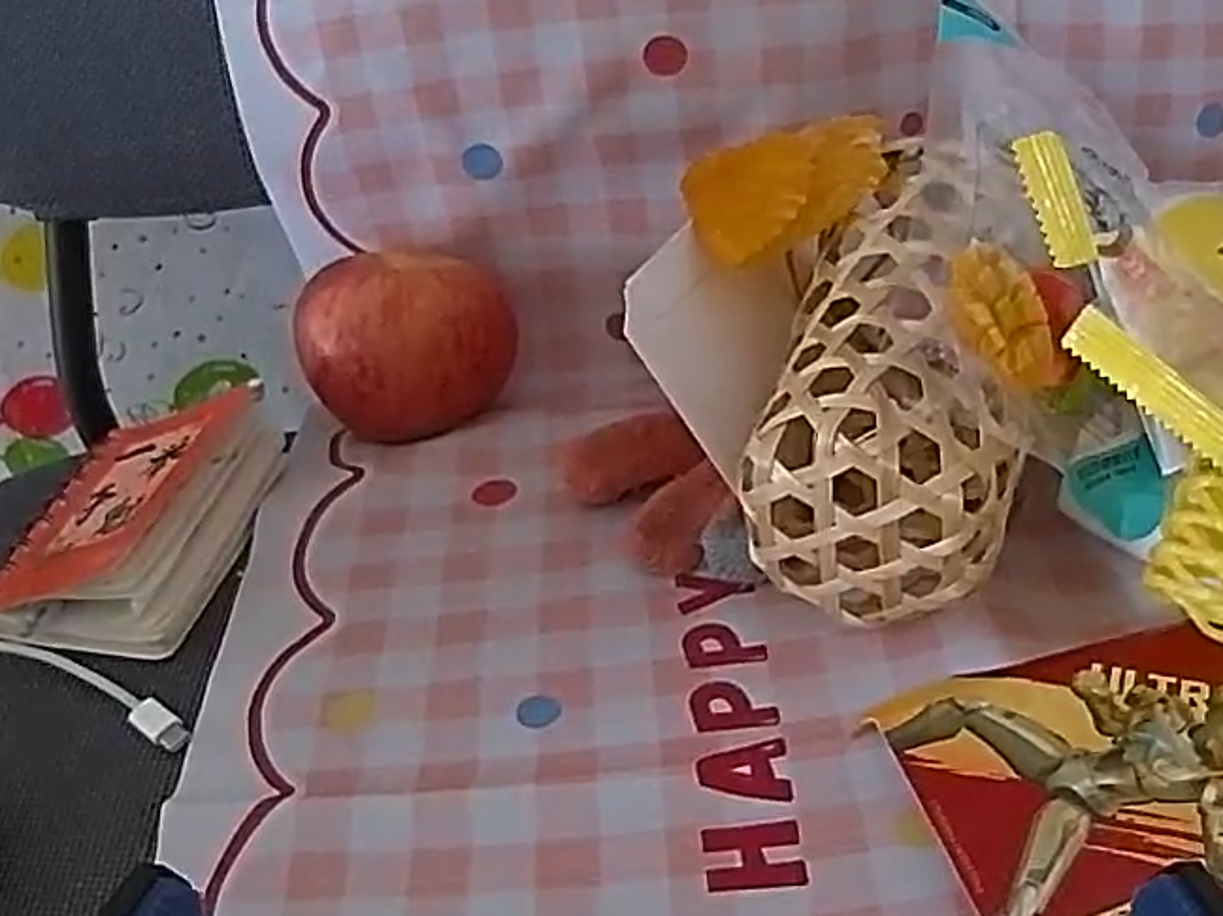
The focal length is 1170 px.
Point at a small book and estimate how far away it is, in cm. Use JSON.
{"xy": [140, 536], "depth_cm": 32.9}
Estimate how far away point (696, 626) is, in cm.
32.0
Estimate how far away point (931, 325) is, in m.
0.28
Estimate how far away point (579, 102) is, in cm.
38.6
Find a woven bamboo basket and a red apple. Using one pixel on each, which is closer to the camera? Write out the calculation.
Woven bamboo basket: at (884, 458), depth: about 25.9 cm
Red apple: at (402, 340), depth: about 38.7 cm
Comparison: 25.9 < 38.7
Closer: woven bamboo basket
